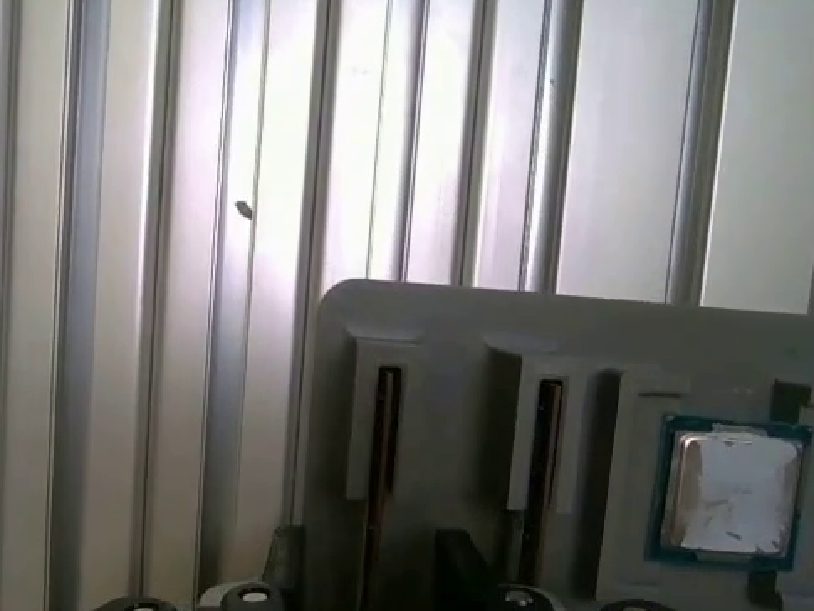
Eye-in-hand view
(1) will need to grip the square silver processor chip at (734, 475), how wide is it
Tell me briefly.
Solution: About 3.2 centimetres, judging by the image.
